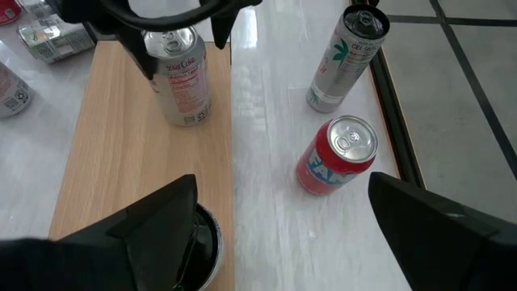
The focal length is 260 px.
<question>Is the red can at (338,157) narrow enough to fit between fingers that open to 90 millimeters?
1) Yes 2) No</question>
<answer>1) Yes</answer>
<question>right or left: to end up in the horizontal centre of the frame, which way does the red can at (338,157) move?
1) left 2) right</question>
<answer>1) left</answer>
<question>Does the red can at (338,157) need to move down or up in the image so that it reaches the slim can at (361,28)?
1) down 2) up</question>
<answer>2) up</answer>
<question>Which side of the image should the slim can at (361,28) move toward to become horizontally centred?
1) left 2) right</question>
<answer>1) left</answer>
